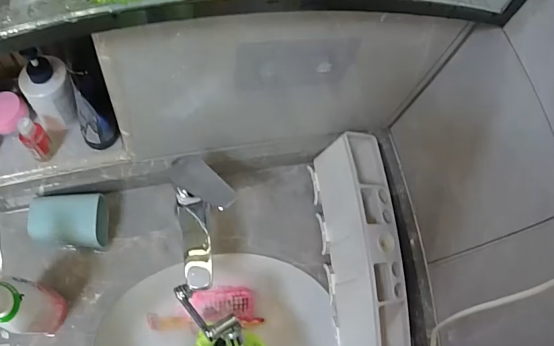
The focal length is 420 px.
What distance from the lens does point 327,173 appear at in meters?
0.608

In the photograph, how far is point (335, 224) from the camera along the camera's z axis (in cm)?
58.9

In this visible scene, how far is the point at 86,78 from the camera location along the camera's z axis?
0.446 meters

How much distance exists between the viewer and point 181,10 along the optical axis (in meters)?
0.274

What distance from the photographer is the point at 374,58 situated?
46.4 cm

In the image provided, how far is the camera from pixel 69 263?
1.746 ft

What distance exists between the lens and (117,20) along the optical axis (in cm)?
25.8

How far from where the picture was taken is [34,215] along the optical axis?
1.604 ft

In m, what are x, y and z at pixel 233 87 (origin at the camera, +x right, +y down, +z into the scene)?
(-0.044, -0.093, 0.444)

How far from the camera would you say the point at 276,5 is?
0.302 m

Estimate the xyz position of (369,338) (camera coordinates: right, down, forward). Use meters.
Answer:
(0.128, 0.202, 0.491)
